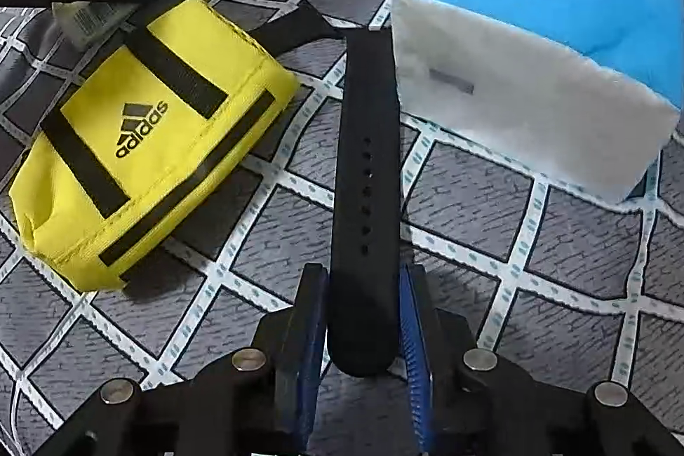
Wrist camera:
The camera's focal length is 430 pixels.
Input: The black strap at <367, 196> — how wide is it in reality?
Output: The span of the black strap at <367, 196> from edge to edge is 2.1 centimetres.
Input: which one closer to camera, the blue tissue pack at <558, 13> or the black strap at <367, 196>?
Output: Between the blue tissue pack at <558, 13> and the black strap at <367, 196>, the one more in the foreground is the blue tissue pack.
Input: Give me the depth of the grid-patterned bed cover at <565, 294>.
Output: The grid-patterned bed cover at <565, 294> has a depth from the camera of 11.8 centimetres.
